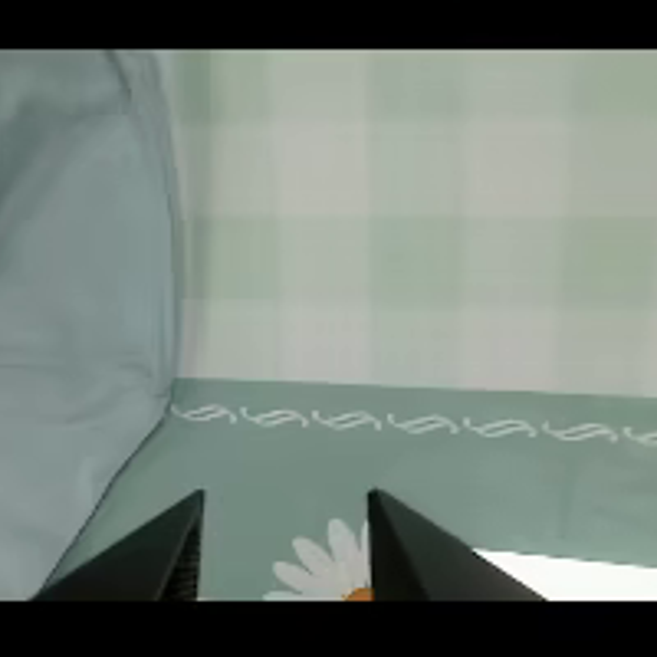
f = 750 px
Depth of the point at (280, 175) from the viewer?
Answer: 33.5 cm
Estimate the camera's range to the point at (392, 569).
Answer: 16.8 cm
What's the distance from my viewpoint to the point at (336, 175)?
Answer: 33.3 cm
